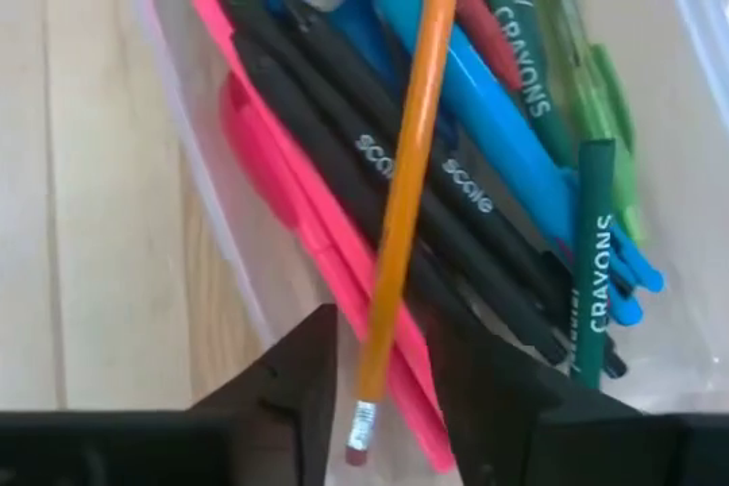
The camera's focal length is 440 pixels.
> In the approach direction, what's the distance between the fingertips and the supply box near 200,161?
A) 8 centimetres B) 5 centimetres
B
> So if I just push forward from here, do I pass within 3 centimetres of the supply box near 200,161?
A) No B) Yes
A
